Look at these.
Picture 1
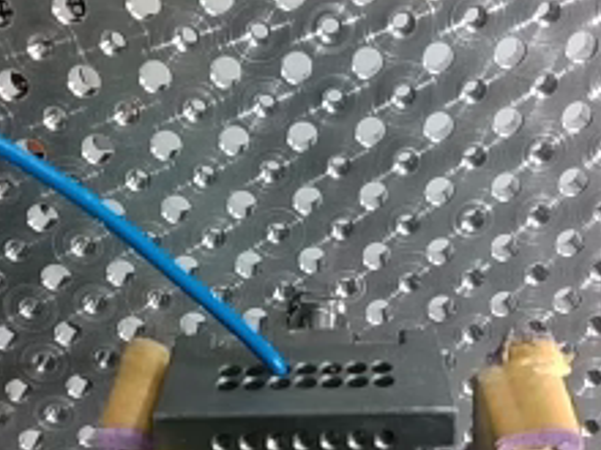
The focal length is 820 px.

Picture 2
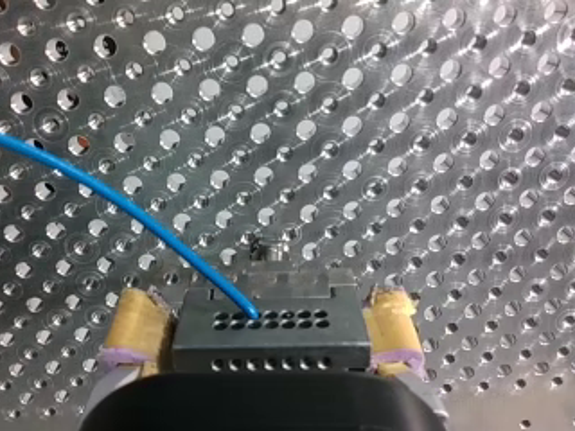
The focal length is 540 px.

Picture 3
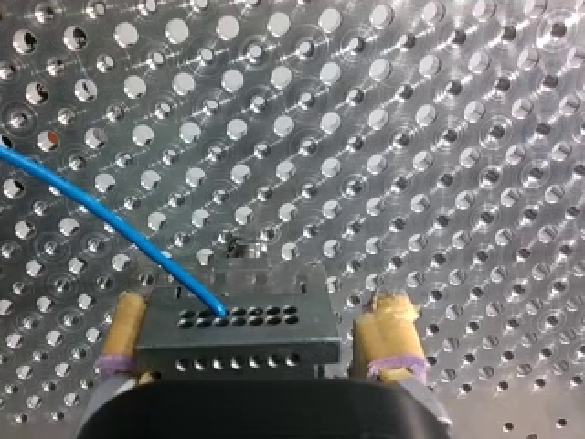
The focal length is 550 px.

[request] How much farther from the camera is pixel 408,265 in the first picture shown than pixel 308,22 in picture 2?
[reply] 3.6 centimeters
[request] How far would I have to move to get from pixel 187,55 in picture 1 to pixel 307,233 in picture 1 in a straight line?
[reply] around 6.3 centimeters
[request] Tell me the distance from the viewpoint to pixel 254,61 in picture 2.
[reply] around 22.4 centimeters
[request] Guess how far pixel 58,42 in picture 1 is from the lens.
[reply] around 23.1 centimeters
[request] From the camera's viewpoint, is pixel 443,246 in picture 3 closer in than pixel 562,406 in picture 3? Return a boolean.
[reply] true
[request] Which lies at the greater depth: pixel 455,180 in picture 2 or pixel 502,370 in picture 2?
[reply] pixel 502,370 in picture 2
